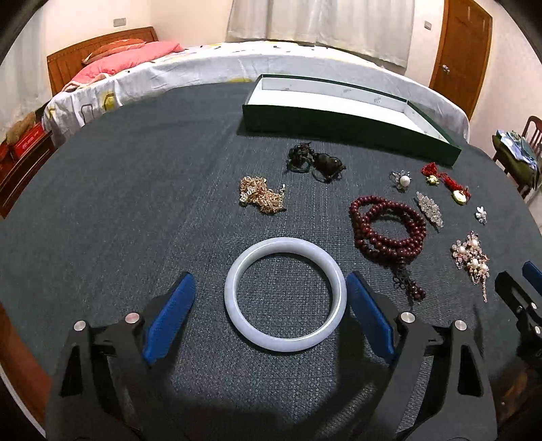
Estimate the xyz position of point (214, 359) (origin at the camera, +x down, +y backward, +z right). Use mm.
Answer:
(73, -89, -30)

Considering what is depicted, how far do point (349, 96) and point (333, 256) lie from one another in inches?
14.97

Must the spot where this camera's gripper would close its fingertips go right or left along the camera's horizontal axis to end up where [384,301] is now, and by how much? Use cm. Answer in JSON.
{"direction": "right", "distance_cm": 5.1}

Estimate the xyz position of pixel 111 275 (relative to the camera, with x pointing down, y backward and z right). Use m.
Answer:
(0.040, -0.113, -0.114)

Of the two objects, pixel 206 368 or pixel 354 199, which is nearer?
pixel 206 368

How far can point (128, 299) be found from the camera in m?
0.104

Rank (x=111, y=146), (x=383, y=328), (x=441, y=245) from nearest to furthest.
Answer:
(x=383, y=328) < (x=441, y=245) < (x=111, y=146)

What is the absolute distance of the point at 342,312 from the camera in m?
0.103

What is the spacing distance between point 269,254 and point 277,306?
35mm

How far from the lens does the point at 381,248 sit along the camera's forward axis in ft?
0.411

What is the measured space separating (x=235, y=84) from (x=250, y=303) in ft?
1.529

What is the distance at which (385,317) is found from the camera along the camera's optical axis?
68 mm

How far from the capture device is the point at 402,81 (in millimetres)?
444

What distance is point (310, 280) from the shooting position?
12.2 centimetres

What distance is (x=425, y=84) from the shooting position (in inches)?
54.52

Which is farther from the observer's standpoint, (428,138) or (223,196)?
(428,138)

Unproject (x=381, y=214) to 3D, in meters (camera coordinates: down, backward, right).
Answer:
(-0.004, -0.159, 0.093)

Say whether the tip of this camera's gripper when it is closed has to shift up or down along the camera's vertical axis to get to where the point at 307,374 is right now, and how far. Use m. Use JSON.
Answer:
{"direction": "down", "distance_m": 0.046}

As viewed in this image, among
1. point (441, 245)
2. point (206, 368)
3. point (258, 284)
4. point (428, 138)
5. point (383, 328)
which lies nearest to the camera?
point (383, 328)

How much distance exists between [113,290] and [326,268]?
14.3cm

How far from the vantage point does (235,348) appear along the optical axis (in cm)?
9.4

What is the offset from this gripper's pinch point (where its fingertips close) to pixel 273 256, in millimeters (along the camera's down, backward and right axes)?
(-11, -1, 2)

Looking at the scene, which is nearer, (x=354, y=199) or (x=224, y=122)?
(x=354, y=199)

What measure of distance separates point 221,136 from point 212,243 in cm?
14.9

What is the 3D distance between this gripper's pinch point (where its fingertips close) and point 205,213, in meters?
0.067

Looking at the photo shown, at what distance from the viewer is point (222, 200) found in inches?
6.35

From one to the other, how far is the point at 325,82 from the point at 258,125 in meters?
0.236
